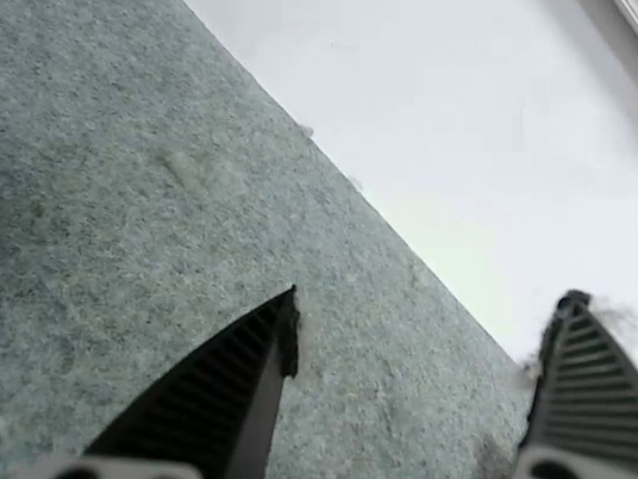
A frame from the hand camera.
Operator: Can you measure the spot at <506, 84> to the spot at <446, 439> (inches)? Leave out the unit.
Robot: 10.3
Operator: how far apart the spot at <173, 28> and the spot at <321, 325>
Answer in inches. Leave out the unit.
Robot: 9.4
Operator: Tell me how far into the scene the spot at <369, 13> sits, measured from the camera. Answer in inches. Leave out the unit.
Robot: 15.8
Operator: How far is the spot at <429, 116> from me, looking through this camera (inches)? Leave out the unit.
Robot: 16.9
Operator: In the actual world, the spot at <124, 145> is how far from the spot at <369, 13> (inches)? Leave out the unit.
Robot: 8.6
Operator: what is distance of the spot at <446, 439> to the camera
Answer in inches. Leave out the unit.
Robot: 14.4
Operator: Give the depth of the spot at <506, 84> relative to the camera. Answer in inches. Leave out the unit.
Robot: 15.9
